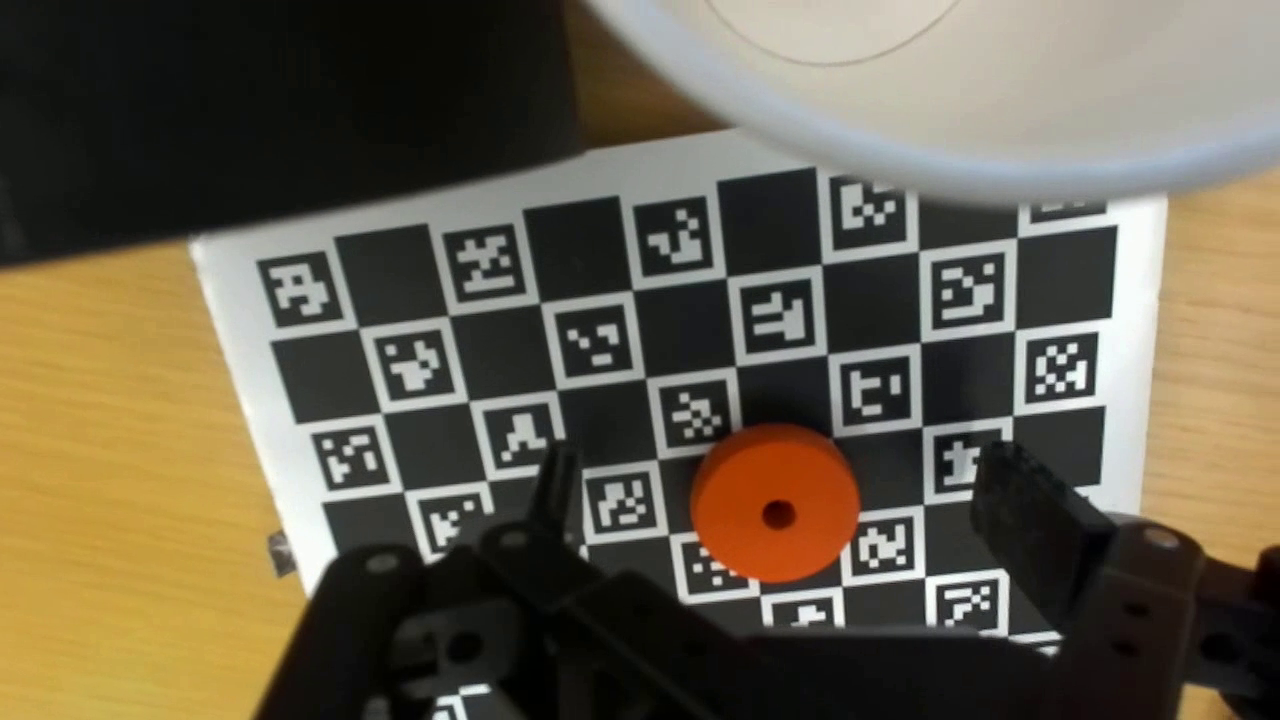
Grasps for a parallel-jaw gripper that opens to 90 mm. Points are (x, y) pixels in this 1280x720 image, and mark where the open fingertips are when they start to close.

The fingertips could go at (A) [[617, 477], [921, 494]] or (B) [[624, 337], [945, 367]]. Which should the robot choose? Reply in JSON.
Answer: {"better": "A", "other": "misses"}

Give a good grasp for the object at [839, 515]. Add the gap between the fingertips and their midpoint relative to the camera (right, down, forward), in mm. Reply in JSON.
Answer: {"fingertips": [[647, 526], [899, 460]], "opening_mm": 59, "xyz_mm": [29, 30, 168]}

